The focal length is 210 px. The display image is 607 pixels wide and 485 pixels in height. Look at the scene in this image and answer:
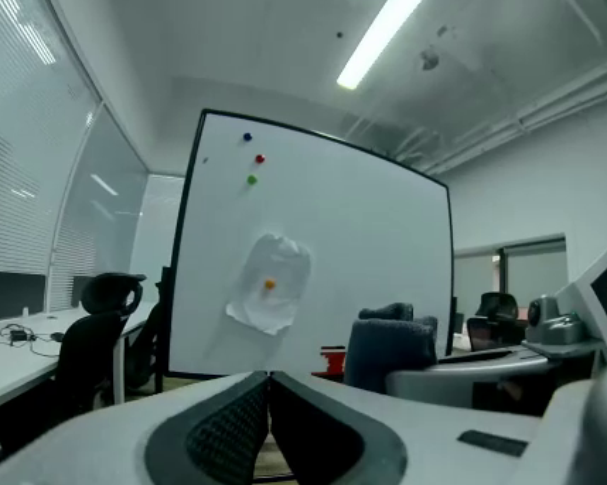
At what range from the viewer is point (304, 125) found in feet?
9.438

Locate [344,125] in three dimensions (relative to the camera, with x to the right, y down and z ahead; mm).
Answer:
(661, -1806, 3166)

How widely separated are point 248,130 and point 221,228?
0.368 metres

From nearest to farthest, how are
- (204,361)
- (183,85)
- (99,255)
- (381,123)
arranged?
(204,361), (99,255), (183,85), (381,123)

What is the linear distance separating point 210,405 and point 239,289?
550 millimetres

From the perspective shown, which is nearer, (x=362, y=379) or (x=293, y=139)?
(x=362, y=379)

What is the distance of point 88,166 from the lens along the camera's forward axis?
1.087 metres

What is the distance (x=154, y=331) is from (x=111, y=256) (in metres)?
1.031

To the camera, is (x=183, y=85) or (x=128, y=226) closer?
(x=128, y=226)

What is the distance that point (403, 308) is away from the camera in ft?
0.480

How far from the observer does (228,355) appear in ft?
1.763

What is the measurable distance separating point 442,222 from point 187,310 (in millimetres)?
1156

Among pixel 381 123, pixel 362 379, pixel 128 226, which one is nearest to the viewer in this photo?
pixel 362 379

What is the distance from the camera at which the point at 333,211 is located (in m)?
0.756

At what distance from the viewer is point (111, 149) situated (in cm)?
134.1

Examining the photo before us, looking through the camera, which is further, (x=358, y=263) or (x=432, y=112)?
(x=432, y=112)

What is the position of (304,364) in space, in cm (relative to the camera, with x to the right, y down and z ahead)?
(1.4, 39.0, 62.0)

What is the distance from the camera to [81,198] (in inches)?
41.52

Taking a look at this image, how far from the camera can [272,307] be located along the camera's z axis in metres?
0.610

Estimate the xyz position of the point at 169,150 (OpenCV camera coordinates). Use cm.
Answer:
(-164.2, -122.4, 230.1)

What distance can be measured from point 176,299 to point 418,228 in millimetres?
975

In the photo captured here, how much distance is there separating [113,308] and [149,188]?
7.493 ft

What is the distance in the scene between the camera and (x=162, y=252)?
212.0 centimetres
